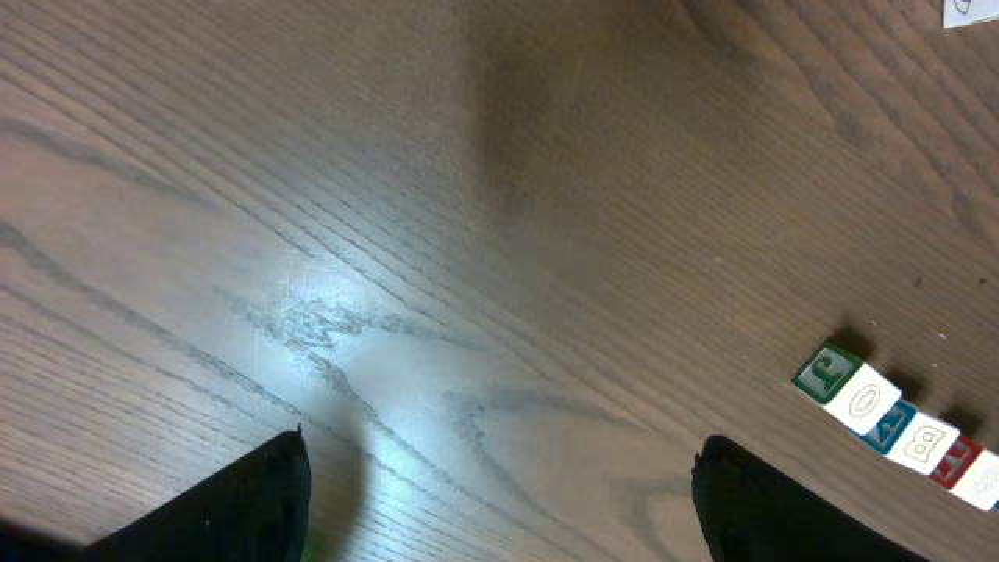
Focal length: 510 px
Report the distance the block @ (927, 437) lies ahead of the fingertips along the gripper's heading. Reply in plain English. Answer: I'd say 5 inches.
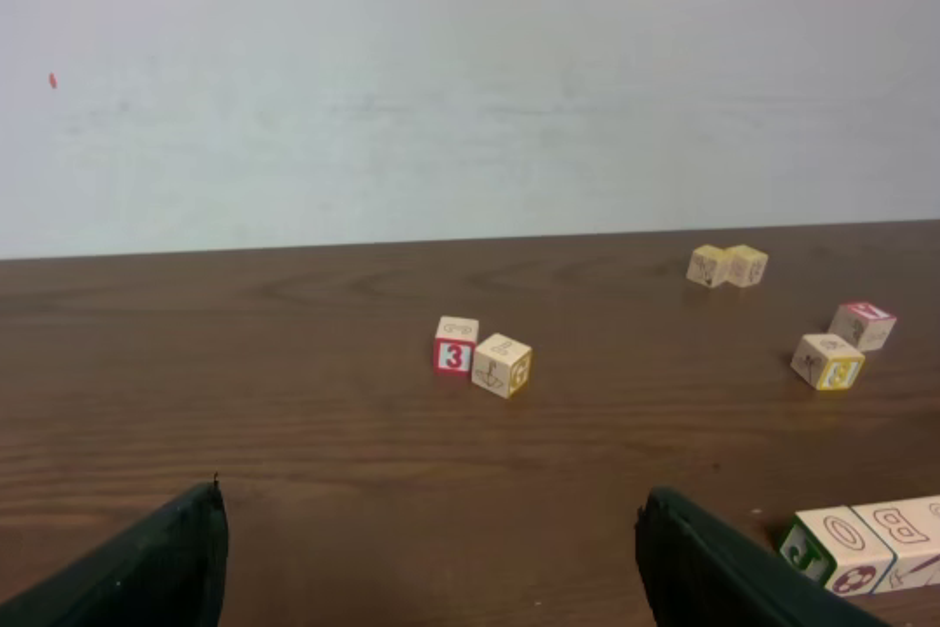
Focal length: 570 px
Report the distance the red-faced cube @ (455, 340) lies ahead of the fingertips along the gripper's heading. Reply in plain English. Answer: I'd say 11 inches.
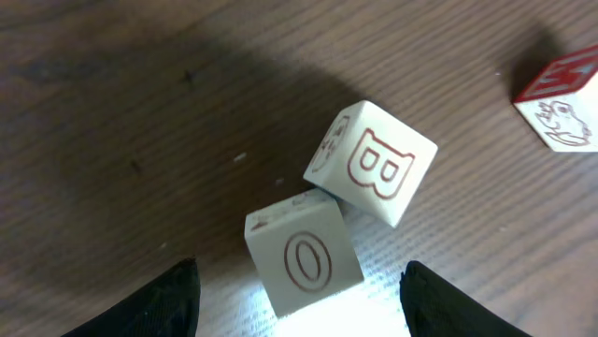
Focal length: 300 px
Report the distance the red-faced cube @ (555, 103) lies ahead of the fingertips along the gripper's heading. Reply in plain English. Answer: I'd say 2 inches.
